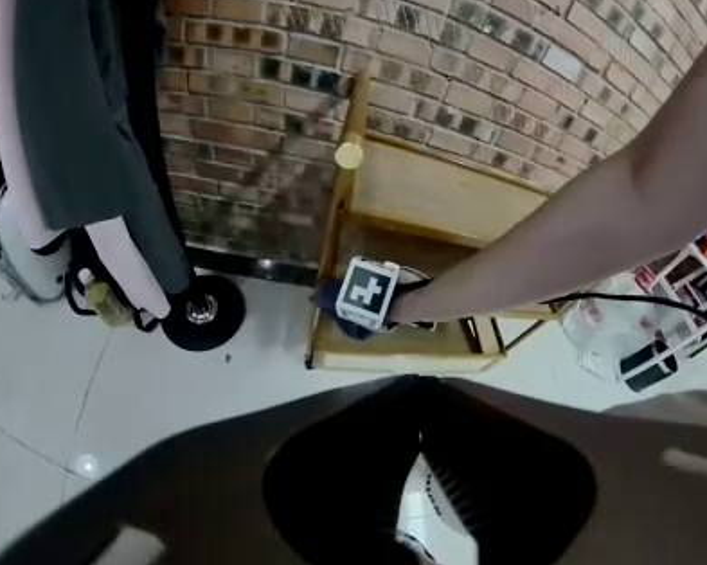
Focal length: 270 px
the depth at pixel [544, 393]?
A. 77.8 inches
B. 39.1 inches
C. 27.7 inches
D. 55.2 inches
B. 39.1 inches

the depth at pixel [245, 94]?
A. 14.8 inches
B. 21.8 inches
B. 21.8 inches

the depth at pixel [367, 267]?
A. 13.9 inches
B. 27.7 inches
A. 13.9 inches

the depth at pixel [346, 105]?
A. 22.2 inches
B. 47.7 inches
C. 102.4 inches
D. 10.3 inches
A. 22.2 inches

